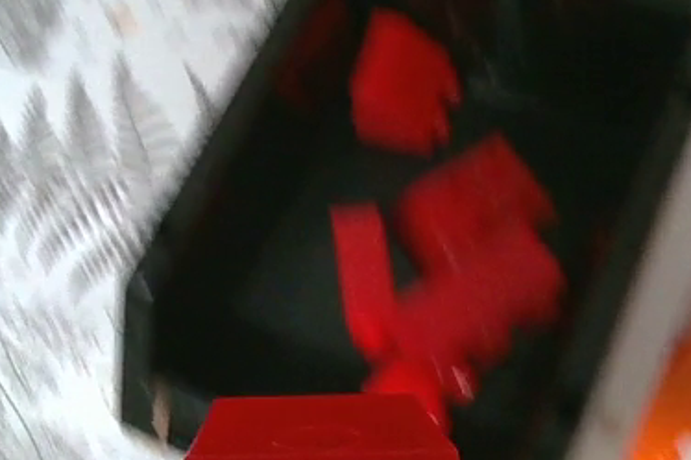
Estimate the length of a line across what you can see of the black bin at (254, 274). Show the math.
Actual size ~ 11.7 cm
Edges: (212, 126), (631, 288)
Size in the image = sqrt((631 - 212)**2 + (288 - 126)**2) = 449 px
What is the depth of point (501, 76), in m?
0.260
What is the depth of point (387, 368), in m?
0.219
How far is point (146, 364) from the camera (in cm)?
20.7
